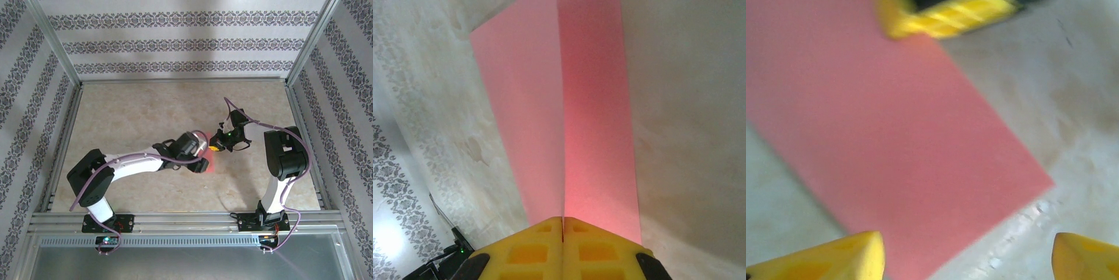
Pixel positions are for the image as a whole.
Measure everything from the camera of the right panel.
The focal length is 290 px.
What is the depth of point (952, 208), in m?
0.169
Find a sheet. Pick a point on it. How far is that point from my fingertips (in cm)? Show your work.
Where the fingertips would meet: pixel (968, 246), depth: about 9.4 cm
Sheet: pixel (882, 131), depth: about 16.3 cm
Forward = object depth - fingertip depth = 16.3 - 9.4 = 6.9 cm
Right of the fingertips: about -4.8 cm
Down from the fingertips: about -4.0 cm
Straight-line distance = sqrt(forward^2 + right^2 + down^2) = sqrt(6.9^2 + (-4.8)^2 + (-4.0)^2) = 9.3 cm
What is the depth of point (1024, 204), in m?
0.183
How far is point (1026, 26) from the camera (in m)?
0.203
